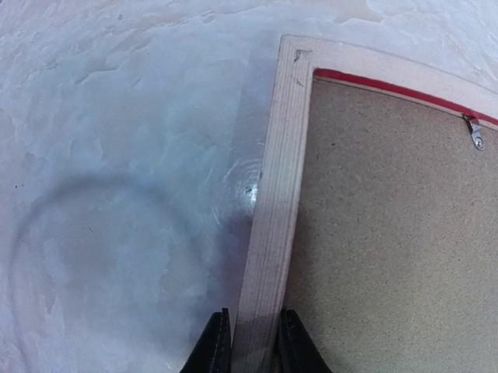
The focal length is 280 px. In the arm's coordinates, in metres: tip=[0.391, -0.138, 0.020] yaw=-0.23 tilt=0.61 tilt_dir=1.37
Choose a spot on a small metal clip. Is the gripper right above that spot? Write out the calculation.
Small metal clip: at (472, 123)
Going straight down, the gripper lands at: (253, 322)
Offset right in the image ~ 0.122 m
Offset up in the image ~ 0.084 m
Image right, in the arm's axes = (cos(yaw), sin(yaw)) = (cos(-0.23), sin(-0.23)) = (0.974, -0.228)
Image up, in the arm's axes = (-sin(yaw), cos(yaw)) = (0.228, 0.974)
Move = offset right * image right + offset up * image up = 0.122 * (0.974, -0.228) + 0.084 * (0.228, 0.974) = (0.138, 0.054) m
Goal = tip + move = (0.391, -0.138) + (0.138, 0.054) = (0.529, -0.084) m
Distance to move = sqrt(0.138**2 + 0.054**2) = 0.148 m
Lined up (within 0.02 m)? 0.148 >= 0.02, so no
